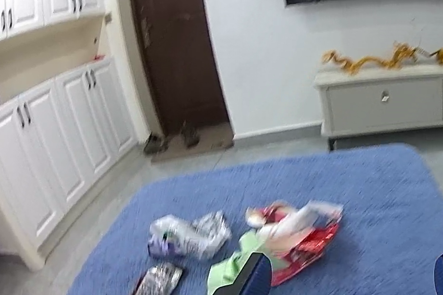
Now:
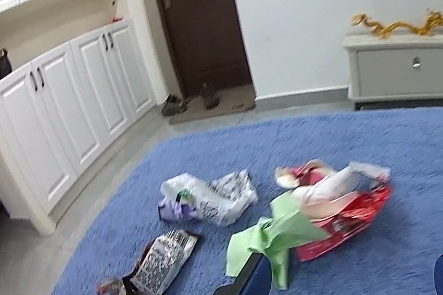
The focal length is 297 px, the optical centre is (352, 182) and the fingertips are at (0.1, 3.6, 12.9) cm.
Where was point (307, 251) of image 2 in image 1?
[272, 278]
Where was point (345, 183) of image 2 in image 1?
[304, 220]
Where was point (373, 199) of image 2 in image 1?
[326, 233]
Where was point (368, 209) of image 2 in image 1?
[320, 242]
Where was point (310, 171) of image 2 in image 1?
[274, 211]
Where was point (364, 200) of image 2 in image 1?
[318, 234]
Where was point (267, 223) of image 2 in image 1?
[238, 256]
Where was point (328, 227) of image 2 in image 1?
[288, 258]
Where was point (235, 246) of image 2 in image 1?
[214, 276]
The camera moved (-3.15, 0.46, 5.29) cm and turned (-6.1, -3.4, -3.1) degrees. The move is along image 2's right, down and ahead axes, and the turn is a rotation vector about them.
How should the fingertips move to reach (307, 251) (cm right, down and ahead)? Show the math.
Same point in image 1: (272, 278)
Lens distortion: too large to triangulate
Depth ≈ 25.1 cm
Right of the camera ≈ -4.0 cm
Down from the camera ≈ 6.0 cm
Offset = (right, down, depth) - fingertips = (-4.0, 6.0, 25.1) - (0.1, 3.6, 12.9) = (-4.1, 2.4, 12.2) cm
Between the fingers? no
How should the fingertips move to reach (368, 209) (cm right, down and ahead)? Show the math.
Same point in image 1: (320, 242)
Lens distortion: small
Without the rotation = (320, 242) rotated by (6.1, 3.4, 3.1) degrees = (336, 208)
Parallax in x = 336 - 368 = -32 px
Pixels from centre = 336 - 352 = -16 px
Depth = (focal length × move right - pixels from centre × move ahead) / parallax = (297 × (-3.15) - (-16) × 5.29) / (-32) = (-935.55 - (-84.64)) / (-32) = -850.91 / (-32) = 26.6 cm
Right of the camera = (x - centre x) × depth / focal length = (368 - 352) × 26.6 / 297 = 1.4 cm
Down from the camera = (y - centre y) × depth / focal length = (209 - 182) × 26.6 / 297 = 2.4 cm
Offset = (right, down, depth) - fingertips = (1.4, 2.4, 26.6) - (0.1, 3.6, 12.9) = (1.3, -1.2, 13.7) cm
Between the fingers? no
